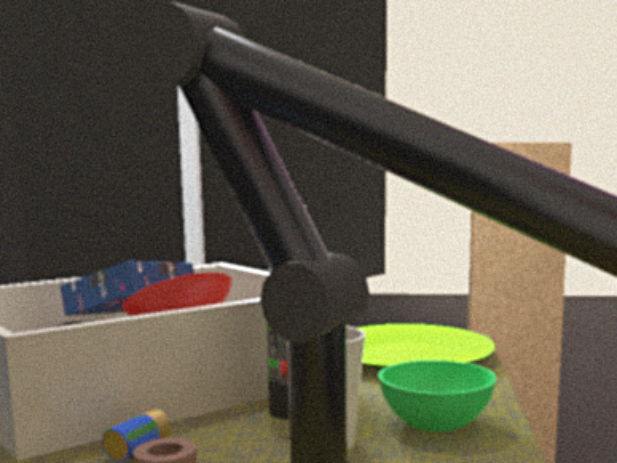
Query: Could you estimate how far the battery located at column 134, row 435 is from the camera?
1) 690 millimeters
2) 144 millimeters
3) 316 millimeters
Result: 1) 690 millimeters
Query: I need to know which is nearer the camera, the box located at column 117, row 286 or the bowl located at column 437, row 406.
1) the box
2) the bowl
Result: 2) the bowl
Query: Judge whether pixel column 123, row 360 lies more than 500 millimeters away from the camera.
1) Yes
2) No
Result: 1) Yes
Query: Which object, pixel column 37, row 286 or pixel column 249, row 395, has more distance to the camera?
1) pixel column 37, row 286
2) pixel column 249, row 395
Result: 1) pixel column 37, row 286
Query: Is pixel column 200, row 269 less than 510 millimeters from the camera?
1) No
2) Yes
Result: 1) No
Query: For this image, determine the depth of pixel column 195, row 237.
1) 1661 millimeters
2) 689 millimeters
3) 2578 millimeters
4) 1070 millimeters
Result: 3) 2578 millimeters
